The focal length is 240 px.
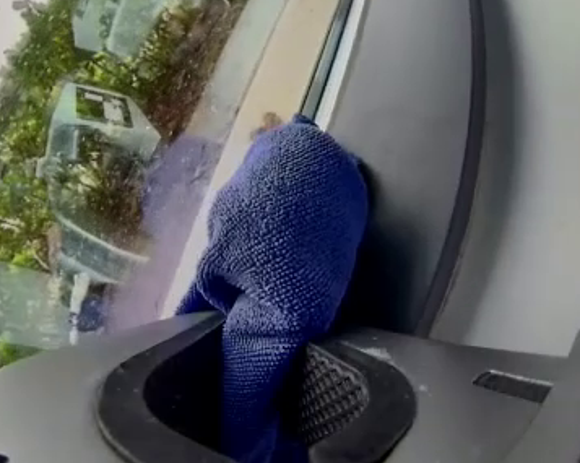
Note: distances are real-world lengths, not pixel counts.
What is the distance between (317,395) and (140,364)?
61 mm

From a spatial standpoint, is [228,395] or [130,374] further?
[228,395]

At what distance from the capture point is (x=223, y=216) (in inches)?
3.14

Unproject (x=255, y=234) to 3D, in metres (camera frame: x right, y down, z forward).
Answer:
(-0.011, 0.001, 0.077)

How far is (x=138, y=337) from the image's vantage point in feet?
0.229

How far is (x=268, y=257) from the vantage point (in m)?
0.078

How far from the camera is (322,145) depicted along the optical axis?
0.081 meters

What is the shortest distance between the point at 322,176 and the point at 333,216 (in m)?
0.014

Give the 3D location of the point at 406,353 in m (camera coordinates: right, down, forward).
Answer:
(0.036, 0.038, 0.073)

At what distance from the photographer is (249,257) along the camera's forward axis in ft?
0.257

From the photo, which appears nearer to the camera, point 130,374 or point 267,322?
point 130,374

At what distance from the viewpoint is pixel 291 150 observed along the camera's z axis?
7.8cm

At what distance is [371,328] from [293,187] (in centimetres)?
6.1

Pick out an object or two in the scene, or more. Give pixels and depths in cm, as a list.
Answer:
- cloth (278,247): 7.8 cm

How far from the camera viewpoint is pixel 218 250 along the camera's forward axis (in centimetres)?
8.0

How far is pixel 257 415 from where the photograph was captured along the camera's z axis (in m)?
0.089
